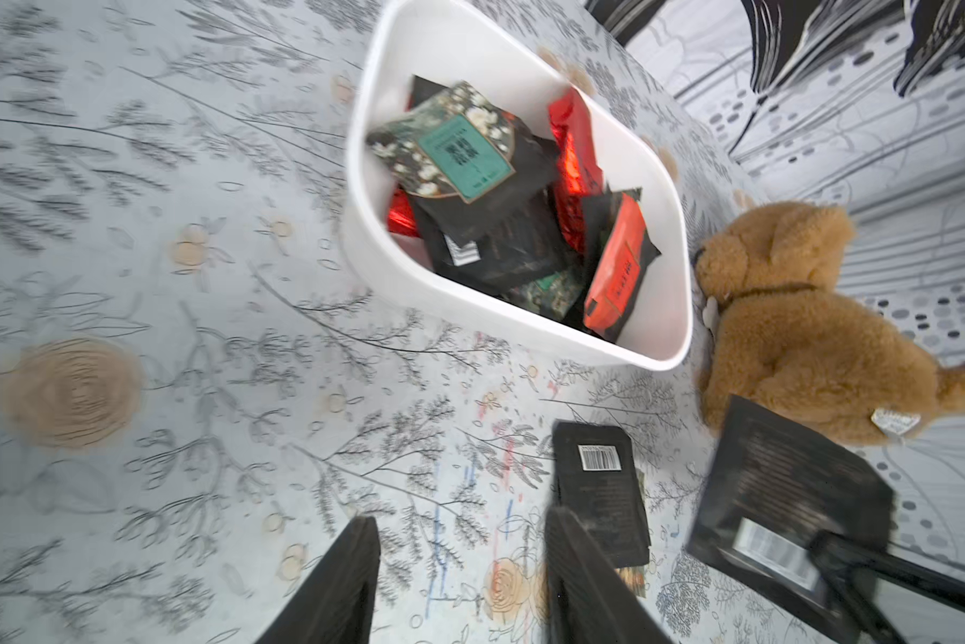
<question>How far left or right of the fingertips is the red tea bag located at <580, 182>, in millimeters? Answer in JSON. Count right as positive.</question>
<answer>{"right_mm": 75}</answer>
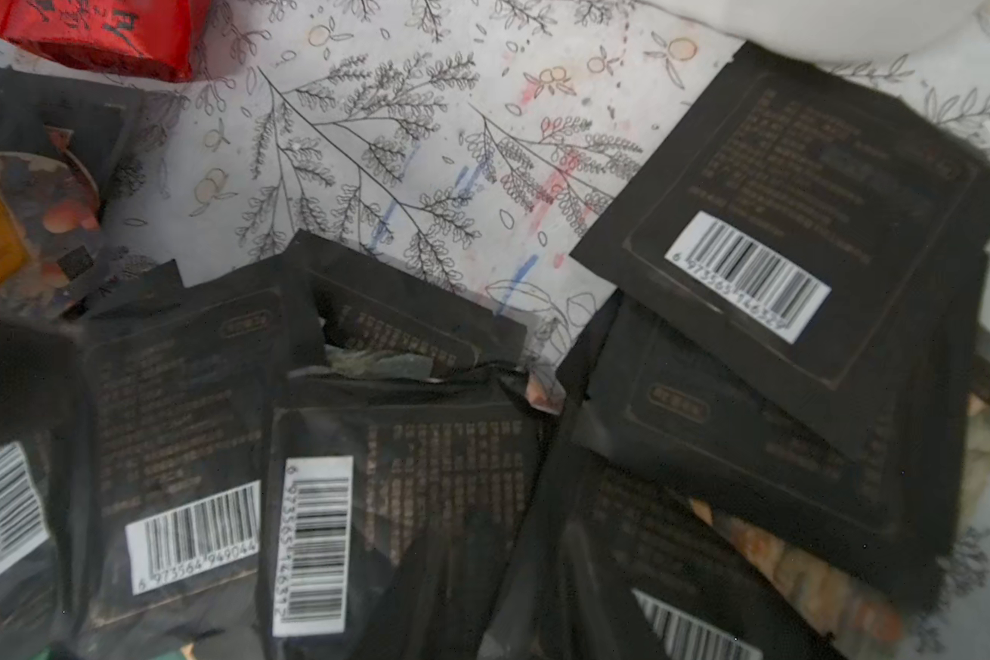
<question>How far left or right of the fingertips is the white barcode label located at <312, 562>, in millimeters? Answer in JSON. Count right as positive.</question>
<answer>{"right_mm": -49}</answer>
